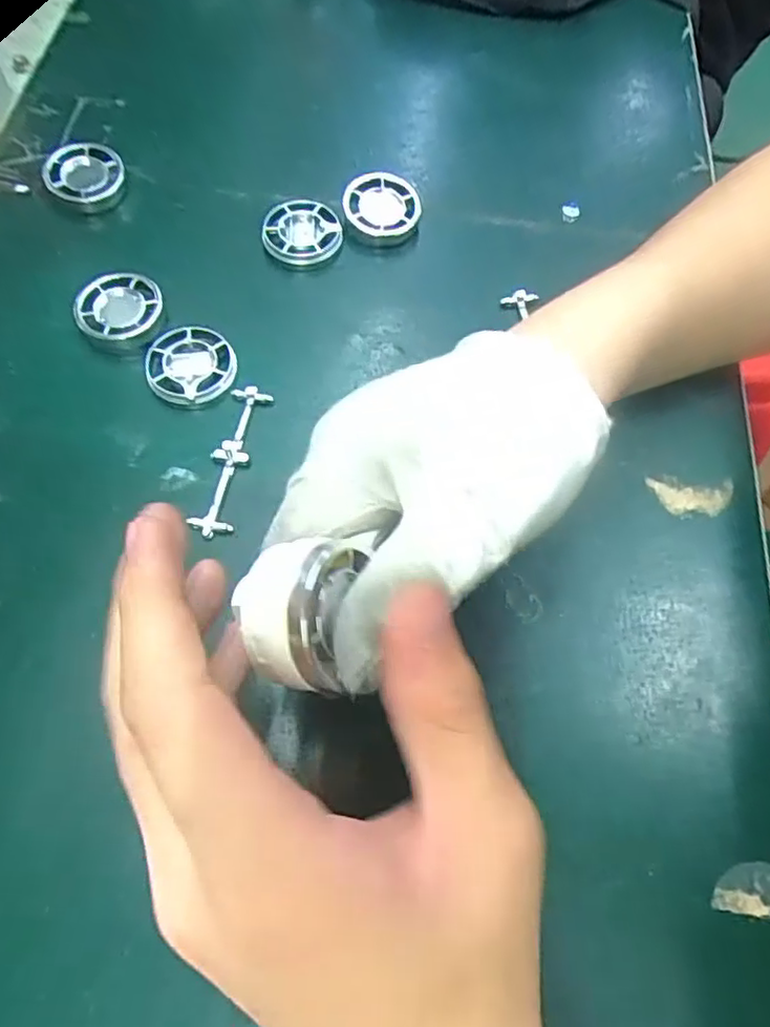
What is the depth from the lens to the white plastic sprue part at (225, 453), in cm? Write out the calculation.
Edges: (258, 388), (205, 539)
Real size across the line of sight ≈ 6.8 cm
Apparent size = √((258 - 205)² + (539 - 388)²) = 160 px
Focal length ≈ 680 px
Distance from the camera = focal length × real size / apparent size = 680 × 6.8 / 160 = 28.9 cm
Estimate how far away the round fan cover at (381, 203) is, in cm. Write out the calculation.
Edges: (341, 207), (422, 207)
Real size across the line of sight ≈ 4.1 cm
Apparent size = 422 - 341 = 81 px
Distance from the camera = focal length × real size / apparent size = 680 × 4.1 / 81 = 34.4 cm
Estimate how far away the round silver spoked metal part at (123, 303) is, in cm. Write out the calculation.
Edges: (72, 307), (163, 307)
Real size across the line of sight ≈ 4.2 cm
Apparent size = 163 - 72 = 91 px
Distance from the camera = focal length × real size / apparent size = 680 × 4.2 / 91 = 31.4 cm
